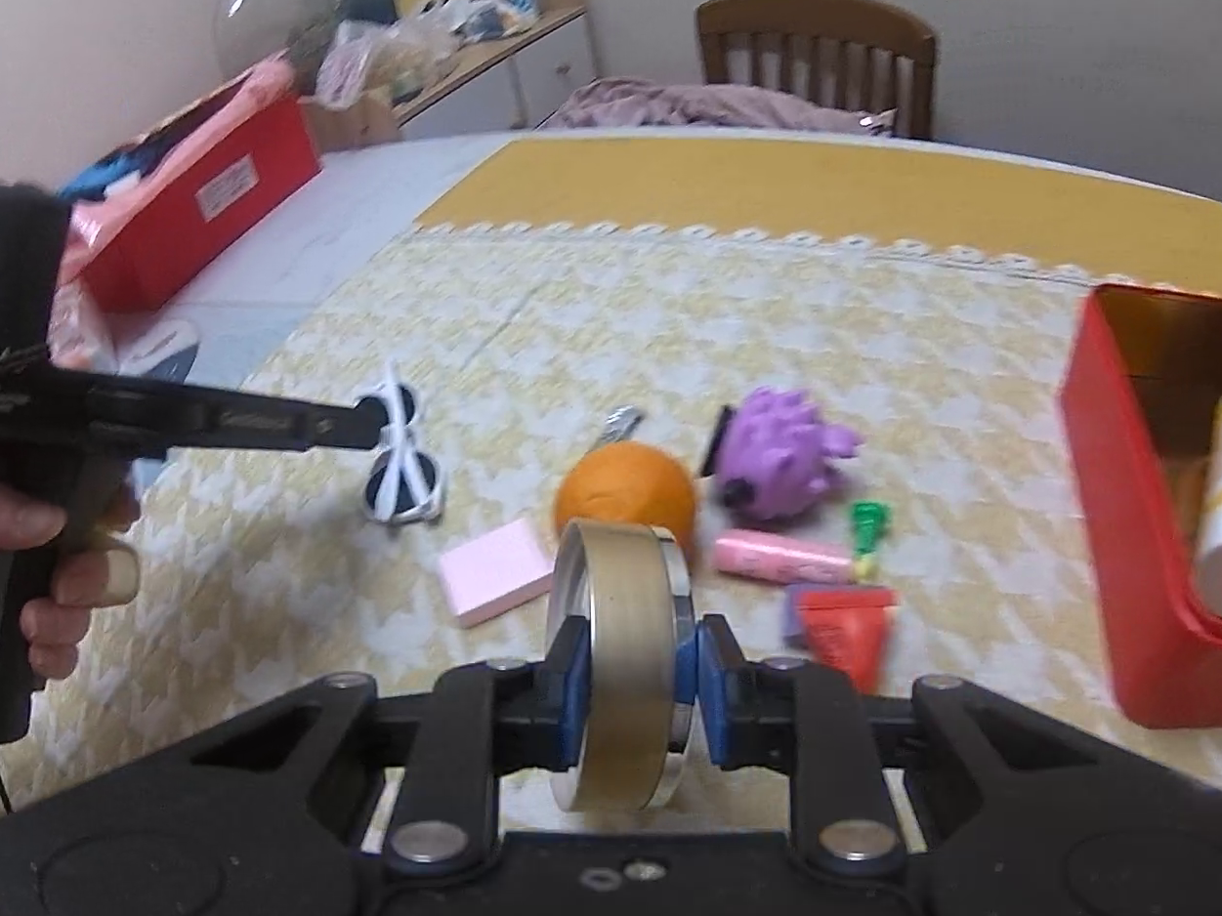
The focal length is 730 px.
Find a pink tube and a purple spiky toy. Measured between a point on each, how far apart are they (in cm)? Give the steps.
Pink tube: pixel (762, 556), depth: about 26.6 cm
Purple spiky toy: pixel (773, 445), depth: about 26.7 cm
Offset in the image plane: about 4.1 cm
Depth offset = 26.7 - 26.6 = 0.1 cm
Distance = sqrt(offset in the image plane^2 + depth offset^2) = sqrt(4.1^2 + 0.1^2) = 4.1 cm
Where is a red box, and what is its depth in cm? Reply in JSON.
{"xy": [1186, 666], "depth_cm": 17.4}
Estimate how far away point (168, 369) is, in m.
0.485
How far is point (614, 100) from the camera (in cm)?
104.1
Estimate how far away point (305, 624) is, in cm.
29.0
